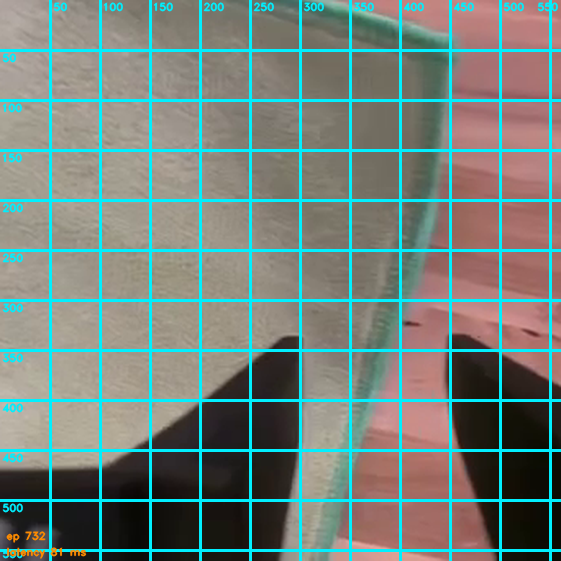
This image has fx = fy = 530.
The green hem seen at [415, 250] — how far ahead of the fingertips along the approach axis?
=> 5.6 centimetres
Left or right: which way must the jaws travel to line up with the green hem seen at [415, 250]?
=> right
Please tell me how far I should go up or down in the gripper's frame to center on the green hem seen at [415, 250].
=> 0.4 centimetres up
